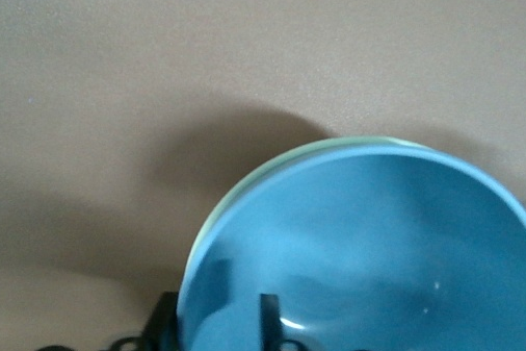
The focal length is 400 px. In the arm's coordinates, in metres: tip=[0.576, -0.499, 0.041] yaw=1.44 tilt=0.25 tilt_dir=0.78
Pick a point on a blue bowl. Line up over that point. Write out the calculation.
Blue bowl: pixel (375, 268)
Spot straight below the gripper: (217, 325)
Offset right in the image ≈ 0.082 m
Offset up in the image ≈ 0.008 m
Image right, in the arm's axes = (cos(yaw), sin(yaw)) = (cos(1.44), sin(1.44)) = (0.130, 0.991)
Image up, in the arm's axes = (-sin(yaw), cos(yaw)) = (-0.991, 0.130)
Move = offset right · image right + offset up · image up = 0.082 · (0.130, 0.991) + 0.008 · (-0.991, 0.130) = (0.003, 0.082) m
Goal = tip + move = (0.576, -0.499) + (0.003, 0.082) = (0.579, -0.417) m
Length of the move = √(0.003² + 0.082²) = 0.082 m
Already lined up (within 0.02 m)? 0.082 ≥ 0.02, so no
